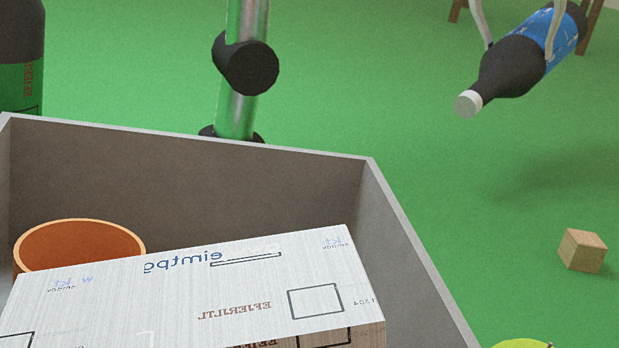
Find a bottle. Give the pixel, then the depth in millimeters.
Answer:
(522, 58), 840 millimeters

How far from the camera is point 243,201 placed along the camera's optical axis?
1.878 ft

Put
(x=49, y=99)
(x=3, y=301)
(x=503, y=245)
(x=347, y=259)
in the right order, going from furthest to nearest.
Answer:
(x=49, y=99) > (x=503, y=245) > (x=3, y=301) > (x=347, y=259)

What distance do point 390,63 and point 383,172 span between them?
591mm

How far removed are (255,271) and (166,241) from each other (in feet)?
0.871

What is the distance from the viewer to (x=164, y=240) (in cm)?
57.7

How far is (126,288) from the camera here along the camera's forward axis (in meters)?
0.327

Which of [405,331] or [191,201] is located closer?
[405,331]

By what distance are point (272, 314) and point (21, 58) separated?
0.349m

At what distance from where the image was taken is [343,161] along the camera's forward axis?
0.571 meters

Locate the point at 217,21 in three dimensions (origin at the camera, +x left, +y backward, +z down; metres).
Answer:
(0.197, -1.445, -0.330)

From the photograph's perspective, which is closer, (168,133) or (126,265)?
(126,265)

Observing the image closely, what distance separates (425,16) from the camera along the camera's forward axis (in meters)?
2.029

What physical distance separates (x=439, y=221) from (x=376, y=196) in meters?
0.256

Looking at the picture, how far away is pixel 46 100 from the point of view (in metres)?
0.862

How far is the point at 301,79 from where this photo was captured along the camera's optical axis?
1177 millimetres

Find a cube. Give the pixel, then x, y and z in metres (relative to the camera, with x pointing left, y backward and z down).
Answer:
(582, 250), at (-0.291, -0.716, 0.082)

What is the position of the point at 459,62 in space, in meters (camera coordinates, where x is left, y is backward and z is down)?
(-0.345, -1.550, -0.258)

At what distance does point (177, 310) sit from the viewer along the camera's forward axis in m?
0.308
